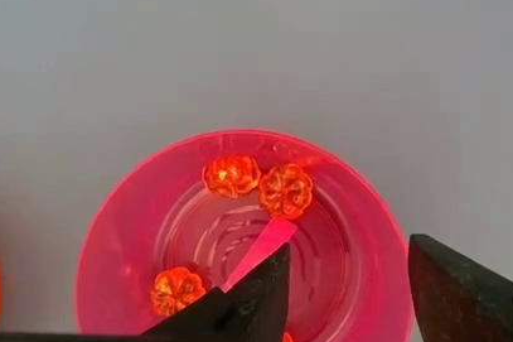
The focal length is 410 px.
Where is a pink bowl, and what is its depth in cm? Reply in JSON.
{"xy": [165, 226], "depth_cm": 18.0}
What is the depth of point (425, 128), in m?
0.19
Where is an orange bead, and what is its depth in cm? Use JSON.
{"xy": [232, 173], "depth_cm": 16.5}
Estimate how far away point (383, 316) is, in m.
0.16
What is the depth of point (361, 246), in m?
0.18
